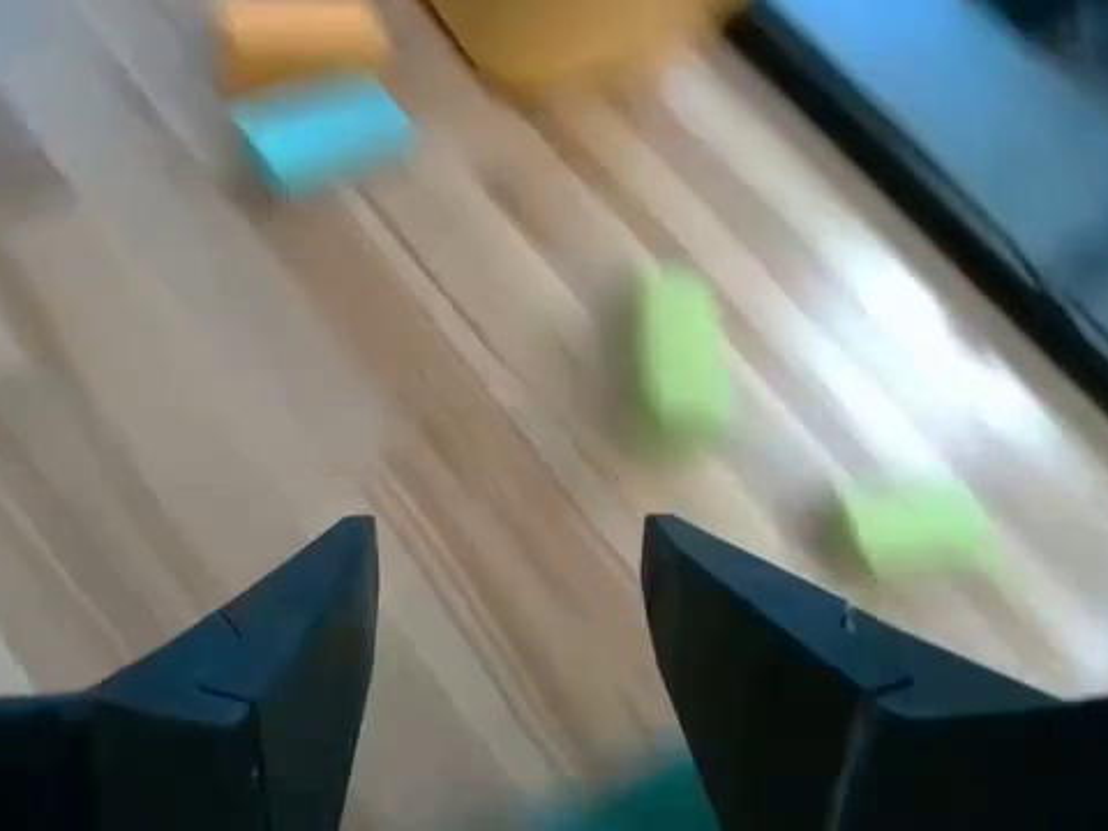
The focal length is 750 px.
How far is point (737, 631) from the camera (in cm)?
7.7
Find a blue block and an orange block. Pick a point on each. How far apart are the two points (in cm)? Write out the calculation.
Blue block: pixel (324, 130), depth: about 27.9 cm
Orange block: pixel (292, 38), depth: about 27.6 cm
Difference in the image plane: about 3.5 cm
Depth difference = 27.9 - 27.6 = 0.3 cm
Distance = sqrt(difference in the image plane^2 + depth difference^2) = sqrt(3.5^2 + 0.3^2) = 3.5 cm
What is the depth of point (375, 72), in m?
0.297
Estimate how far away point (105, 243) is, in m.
0.256
